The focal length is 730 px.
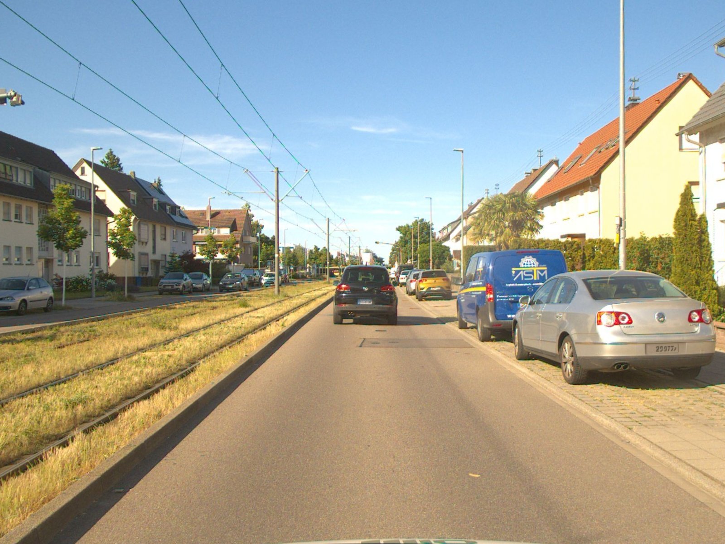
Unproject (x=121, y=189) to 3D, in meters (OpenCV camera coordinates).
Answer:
(-24.04, -7.88, 73.66)

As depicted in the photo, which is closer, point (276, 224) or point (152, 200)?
point (276, 224)

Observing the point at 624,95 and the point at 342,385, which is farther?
the point at 624,95

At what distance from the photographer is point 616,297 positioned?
360 inches

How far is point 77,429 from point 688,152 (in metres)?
36.2

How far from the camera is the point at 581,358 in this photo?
9.54 meters

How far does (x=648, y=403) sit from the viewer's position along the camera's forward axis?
324 inches

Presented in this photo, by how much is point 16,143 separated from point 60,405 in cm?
5518

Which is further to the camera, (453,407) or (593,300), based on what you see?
(593,300)

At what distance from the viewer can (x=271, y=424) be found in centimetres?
727

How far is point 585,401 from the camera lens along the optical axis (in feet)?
27.8

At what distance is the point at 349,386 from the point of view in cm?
962

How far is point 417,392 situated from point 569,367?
230 centimetres

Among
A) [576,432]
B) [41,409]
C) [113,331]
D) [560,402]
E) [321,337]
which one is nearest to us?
[576,432]

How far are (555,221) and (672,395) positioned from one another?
3973 cm

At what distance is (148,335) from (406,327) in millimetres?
6657

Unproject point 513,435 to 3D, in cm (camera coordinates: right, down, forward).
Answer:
(142, 146, 684)

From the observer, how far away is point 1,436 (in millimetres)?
6542

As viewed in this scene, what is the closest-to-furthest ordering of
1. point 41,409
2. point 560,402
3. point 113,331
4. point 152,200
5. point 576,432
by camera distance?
1. point 576,432
2. point 41,409
3. point 560,402
4. point 113,331
5. point 152,200

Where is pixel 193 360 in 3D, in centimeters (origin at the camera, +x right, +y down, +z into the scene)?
(-283, 140, 1234)

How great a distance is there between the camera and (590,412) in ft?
26.1

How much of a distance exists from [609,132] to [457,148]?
368 inches

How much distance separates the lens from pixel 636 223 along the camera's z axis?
36949mm
